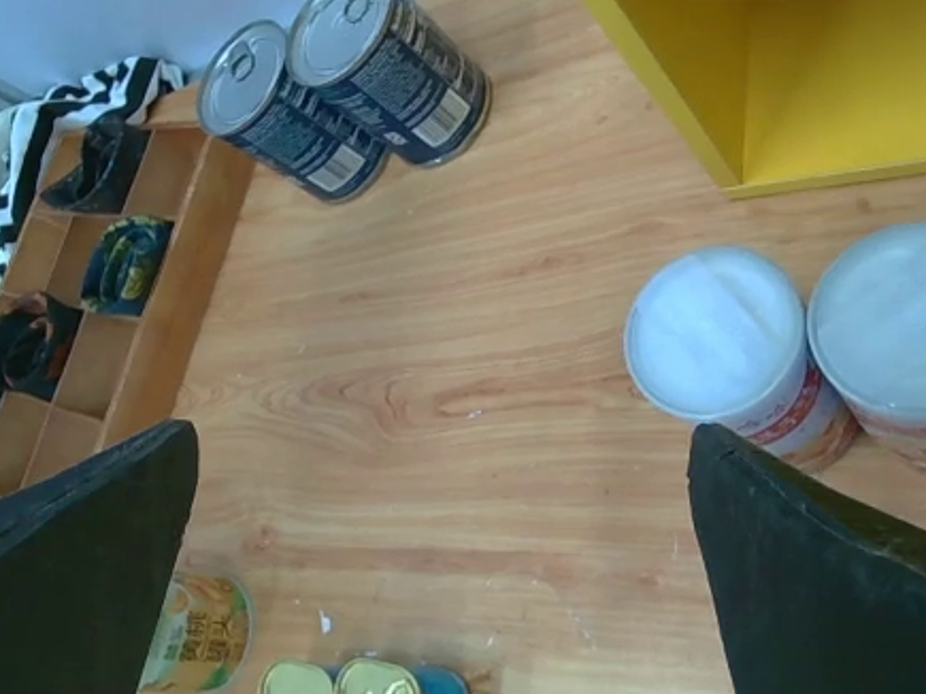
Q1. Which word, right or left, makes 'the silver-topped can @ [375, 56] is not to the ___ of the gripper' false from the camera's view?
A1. left

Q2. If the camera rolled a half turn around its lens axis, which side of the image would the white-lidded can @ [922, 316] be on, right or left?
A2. left

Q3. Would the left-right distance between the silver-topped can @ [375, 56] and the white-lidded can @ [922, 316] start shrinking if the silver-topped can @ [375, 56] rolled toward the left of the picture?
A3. no

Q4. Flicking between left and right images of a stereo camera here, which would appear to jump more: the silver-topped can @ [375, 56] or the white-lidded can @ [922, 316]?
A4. the white-lidded can

